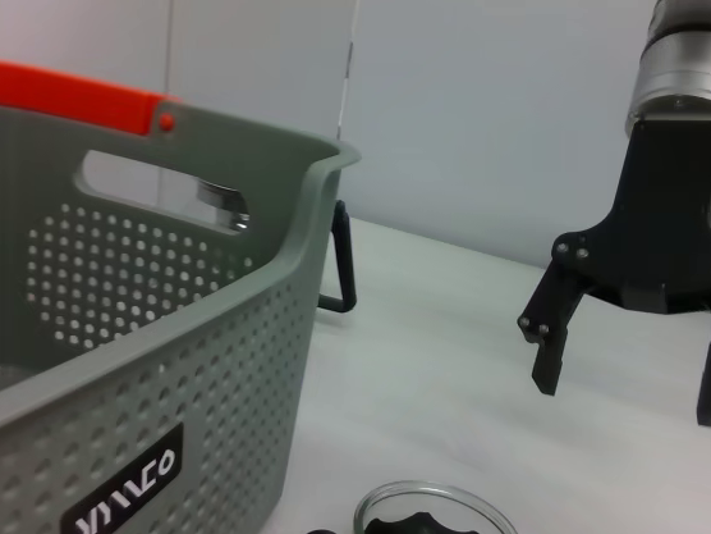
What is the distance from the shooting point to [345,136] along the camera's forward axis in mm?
996

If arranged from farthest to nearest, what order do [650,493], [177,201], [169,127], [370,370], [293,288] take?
[177,201] > [370,370] > [650,493] > [169,127] > [293,288]

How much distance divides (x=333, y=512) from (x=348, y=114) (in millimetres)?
653

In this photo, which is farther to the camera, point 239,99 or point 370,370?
point 239,99

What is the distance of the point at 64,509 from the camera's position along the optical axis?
8.61 inches

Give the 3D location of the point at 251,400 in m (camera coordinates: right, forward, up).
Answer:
(-0.043, 0.322, -0.055)

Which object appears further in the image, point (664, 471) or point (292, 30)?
point (292, 30)

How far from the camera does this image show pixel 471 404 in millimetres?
568

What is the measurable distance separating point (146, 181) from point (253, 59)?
7.06 inches

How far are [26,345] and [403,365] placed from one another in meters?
0.274

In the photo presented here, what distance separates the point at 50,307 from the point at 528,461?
1.033 ft

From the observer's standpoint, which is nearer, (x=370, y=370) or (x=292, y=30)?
(x=370, y=370)

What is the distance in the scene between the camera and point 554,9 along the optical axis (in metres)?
0.869

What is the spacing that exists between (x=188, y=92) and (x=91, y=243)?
0.813 feet

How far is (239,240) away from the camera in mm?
422

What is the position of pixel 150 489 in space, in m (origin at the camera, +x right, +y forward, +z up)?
(-0.068, 0.258, -0.074)

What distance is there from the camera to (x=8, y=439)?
190mm

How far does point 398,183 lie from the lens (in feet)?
3.227

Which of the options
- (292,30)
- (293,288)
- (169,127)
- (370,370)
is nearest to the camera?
(293,288)

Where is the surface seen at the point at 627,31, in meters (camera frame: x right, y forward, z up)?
(0.292, 0.849, 0.253)

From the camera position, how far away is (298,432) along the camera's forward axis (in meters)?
0.494

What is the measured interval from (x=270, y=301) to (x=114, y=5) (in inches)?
13.64

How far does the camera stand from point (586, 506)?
0.467 meters
